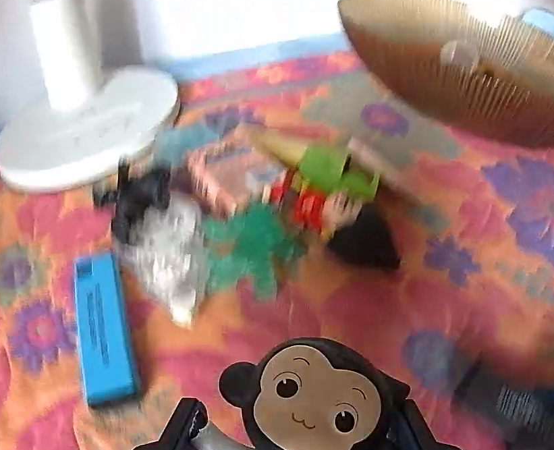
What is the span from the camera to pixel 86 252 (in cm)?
21.4

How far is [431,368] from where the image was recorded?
0.164 m

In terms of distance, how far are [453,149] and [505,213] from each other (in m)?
0.069

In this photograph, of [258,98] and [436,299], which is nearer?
[436,299]

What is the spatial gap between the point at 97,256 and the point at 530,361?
22.0 centimetres

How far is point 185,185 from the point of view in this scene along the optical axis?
0.235 metres

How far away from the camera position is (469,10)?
392mm

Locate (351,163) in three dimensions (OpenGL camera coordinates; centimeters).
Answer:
(4.1, 3.5, -22.7)

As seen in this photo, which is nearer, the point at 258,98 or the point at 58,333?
the point at 58,333

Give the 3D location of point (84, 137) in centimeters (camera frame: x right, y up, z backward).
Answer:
(-13.8, 6.8, -27.4)

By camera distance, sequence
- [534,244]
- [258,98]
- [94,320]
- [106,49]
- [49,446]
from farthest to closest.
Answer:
[106,49] → [258,98] → [534,244] → [94,320] → [49,446]

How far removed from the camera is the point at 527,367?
16.1 centimetres

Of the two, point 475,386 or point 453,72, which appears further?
point 453,72

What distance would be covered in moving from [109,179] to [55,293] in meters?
0.093

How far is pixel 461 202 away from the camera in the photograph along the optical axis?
0.797 feet

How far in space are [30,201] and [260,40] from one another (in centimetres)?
32.5

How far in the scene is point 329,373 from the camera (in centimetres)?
9.2

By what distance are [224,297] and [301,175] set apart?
0.074 metres

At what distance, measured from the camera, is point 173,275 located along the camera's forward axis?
185 mm

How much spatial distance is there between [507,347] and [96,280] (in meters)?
0.200

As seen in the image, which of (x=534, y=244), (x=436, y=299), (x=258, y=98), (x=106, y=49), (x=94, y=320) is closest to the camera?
(x=94, y=320)

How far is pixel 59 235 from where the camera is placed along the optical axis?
224 millimetres

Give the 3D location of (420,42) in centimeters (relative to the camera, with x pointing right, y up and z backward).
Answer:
(14.4, 19.7, -38.8)
